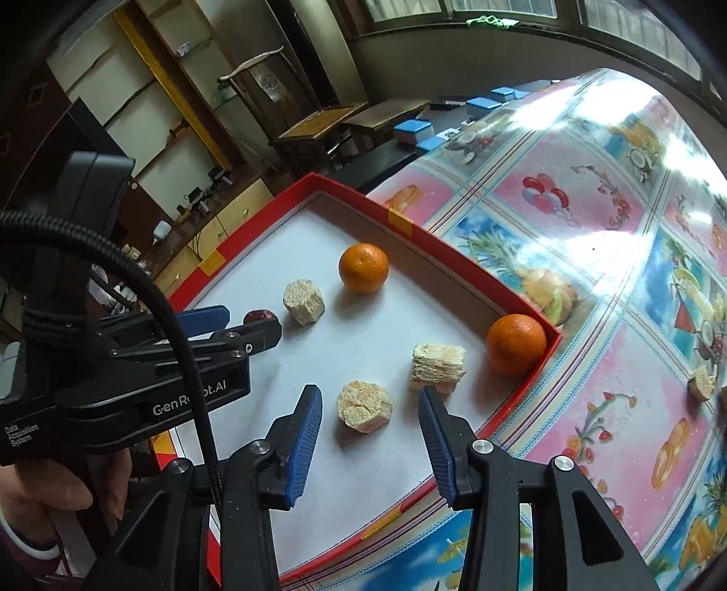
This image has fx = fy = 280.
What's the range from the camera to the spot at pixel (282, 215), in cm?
Its depth is about 26.1 centimetres.
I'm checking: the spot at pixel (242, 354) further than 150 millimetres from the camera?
No.
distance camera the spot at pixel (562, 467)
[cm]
Maybe 6.1 centimetres.
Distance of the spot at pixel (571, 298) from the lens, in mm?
158 millimetres, roughly.
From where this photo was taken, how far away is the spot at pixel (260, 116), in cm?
The spot at pixel (260, 116) sits about 110.2 centimetres away.
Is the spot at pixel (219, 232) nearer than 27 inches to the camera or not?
No.
